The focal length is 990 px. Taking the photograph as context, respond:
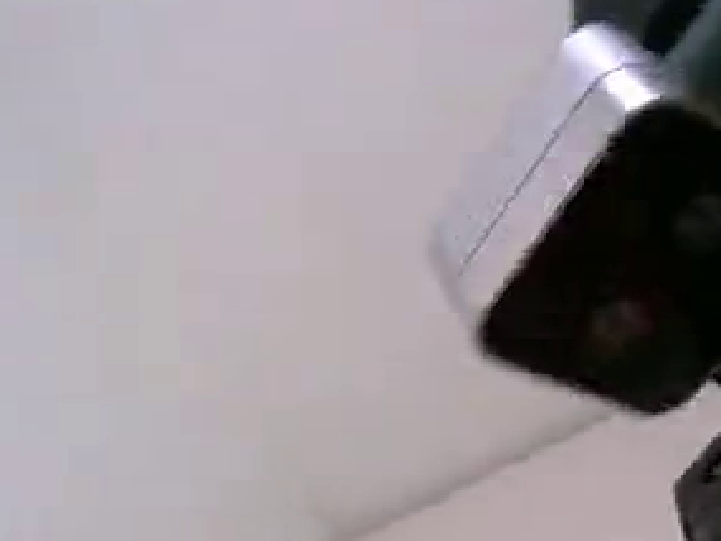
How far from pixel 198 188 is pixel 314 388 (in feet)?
0.694

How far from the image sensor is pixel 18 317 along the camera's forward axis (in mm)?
719

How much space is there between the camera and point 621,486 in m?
0.829

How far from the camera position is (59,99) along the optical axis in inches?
34.70

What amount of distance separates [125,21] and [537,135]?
781 mm

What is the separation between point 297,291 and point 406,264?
102 millimetres

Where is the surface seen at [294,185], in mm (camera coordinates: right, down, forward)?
(-55, -72, 893)

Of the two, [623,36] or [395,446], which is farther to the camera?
[395,446]

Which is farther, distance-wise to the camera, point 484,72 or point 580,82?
point 484,72

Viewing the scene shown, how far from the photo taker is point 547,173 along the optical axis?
127 millimetres

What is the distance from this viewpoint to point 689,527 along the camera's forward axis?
0.531 ft

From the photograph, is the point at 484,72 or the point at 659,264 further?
the point at 484,72

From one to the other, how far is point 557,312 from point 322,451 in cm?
86.1

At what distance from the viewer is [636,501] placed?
795 millimetres

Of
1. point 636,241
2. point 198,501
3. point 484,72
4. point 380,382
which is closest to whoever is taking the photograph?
point 636,241

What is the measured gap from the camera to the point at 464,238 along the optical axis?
13.9 cm

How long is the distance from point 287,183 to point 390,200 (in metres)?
0.091

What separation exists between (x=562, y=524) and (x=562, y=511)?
0.023 metres

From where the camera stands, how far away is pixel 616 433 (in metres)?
0.921

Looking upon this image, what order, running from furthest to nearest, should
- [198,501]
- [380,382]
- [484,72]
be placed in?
[380,382] → [484,72] → [198,501]

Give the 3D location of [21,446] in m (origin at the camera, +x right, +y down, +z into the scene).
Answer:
(-0.210, 0.111, 0.637)

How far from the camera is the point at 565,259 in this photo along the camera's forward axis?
12.5 centimetres

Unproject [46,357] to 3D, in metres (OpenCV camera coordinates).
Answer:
(-0.218, 0.063, 0.722)
